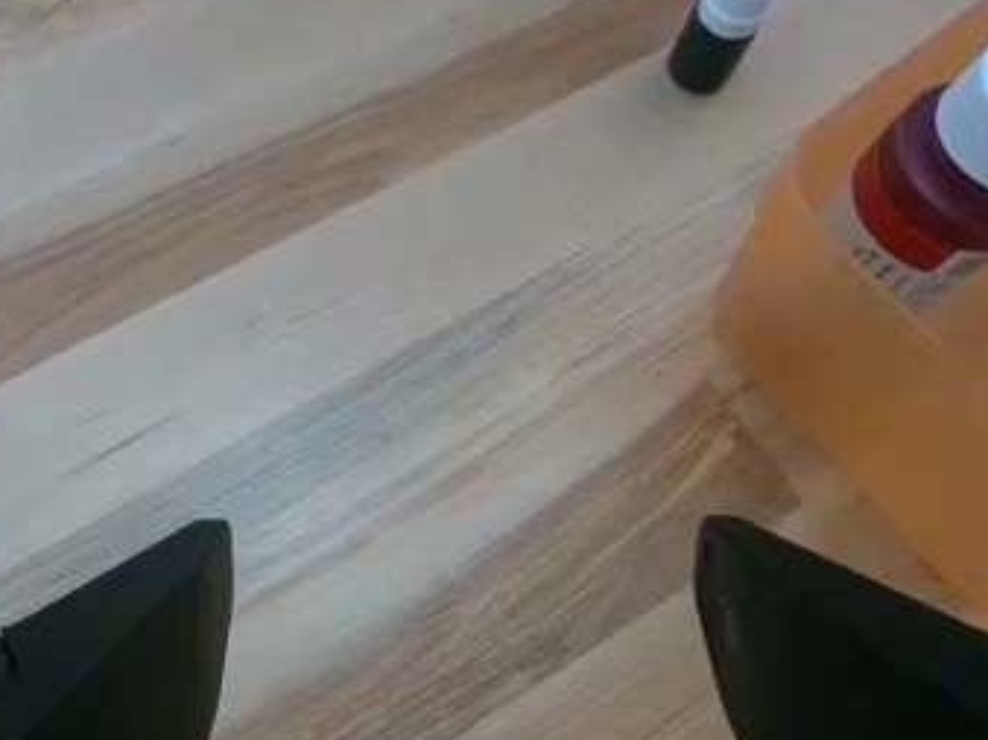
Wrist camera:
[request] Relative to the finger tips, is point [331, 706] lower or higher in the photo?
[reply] Point [331, 706] is lower in the photo.
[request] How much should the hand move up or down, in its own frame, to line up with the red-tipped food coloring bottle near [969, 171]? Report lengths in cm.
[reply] It's 3.6 cm up in the gripper's frame.
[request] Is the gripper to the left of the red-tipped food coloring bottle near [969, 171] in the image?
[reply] yes
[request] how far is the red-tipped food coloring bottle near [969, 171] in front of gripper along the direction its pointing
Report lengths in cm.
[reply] Around 8.4 cm forward.
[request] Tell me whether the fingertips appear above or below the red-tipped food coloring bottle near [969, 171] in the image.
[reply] In the image, the fingertips are below the red-tipped food coloring bottle near [969, 171].
